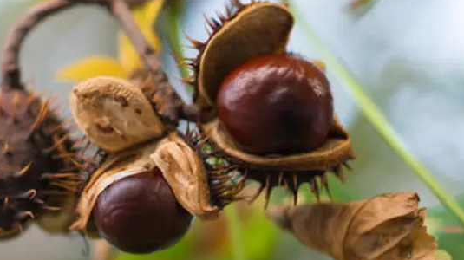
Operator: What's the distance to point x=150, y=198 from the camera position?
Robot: The depth of point x=150, y=198 is 250 mm.
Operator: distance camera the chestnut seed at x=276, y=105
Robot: The picture puts the chestnut seed at x=276, y=105 at a depth of 251 mm.
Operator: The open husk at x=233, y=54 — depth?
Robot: The distance between the lens and the open husk at x=233, y=54 is 272 mm.
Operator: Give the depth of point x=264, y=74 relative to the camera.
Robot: The picture puts point x=264, y=74 at a depth of 255 mm.
